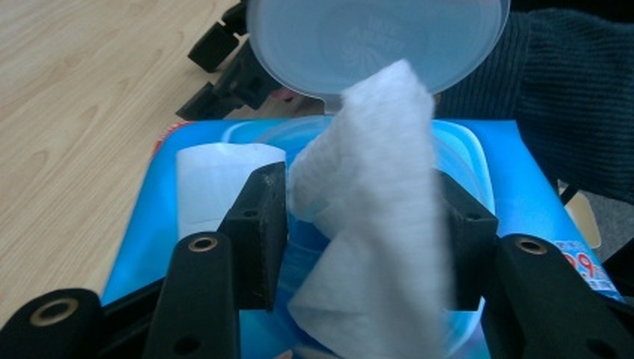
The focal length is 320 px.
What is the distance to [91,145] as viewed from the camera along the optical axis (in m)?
0.232

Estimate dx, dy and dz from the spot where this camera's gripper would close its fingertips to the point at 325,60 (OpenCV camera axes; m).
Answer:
(-0.007, -0.052, 0.011)

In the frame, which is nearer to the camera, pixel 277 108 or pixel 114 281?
pixel 114 281

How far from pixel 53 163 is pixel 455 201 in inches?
10.15

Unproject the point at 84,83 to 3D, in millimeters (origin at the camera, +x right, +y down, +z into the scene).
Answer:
(-195, -81, 270)

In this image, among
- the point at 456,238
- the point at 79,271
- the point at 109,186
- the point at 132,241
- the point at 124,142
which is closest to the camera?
the point at 456,238

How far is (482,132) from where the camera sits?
0.556ft

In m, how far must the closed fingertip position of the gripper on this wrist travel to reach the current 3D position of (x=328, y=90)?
0.048

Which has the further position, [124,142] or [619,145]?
[124,142]

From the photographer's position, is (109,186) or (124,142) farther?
(124,142)

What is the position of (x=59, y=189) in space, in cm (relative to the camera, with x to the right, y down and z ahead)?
(-16.7, 0.7, 21.0)

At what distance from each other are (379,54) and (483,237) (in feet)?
0.263

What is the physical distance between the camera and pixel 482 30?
114 millimetres

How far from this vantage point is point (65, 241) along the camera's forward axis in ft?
0.620

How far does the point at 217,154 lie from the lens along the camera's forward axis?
0.123 meters

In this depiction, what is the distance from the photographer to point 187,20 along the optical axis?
1.095ft

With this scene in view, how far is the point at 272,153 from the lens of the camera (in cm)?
11.3

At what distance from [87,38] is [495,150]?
36.1 centimetres

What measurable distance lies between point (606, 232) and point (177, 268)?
3.831ft

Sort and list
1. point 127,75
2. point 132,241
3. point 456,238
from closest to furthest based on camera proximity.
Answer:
1. point 456,238
2. point 132,241
3. point 127,75

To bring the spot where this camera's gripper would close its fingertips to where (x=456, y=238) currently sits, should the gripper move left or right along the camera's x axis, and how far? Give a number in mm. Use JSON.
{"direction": "right", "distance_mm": 22}

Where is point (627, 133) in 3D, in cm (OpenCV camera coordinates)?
(18.0, -2.6, 18.6)

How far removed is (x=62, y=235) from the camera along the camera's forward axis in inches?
7.54

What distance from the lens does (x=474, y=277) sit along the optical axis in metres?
0.076

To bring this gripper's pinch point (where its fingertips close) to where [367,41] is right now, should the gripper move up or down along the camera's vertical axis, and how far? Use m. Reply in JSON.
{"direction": "up", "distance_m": 0.058}

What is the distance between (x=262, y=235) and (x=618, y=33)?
239mm

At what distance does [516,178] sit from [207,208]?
13.9 cm
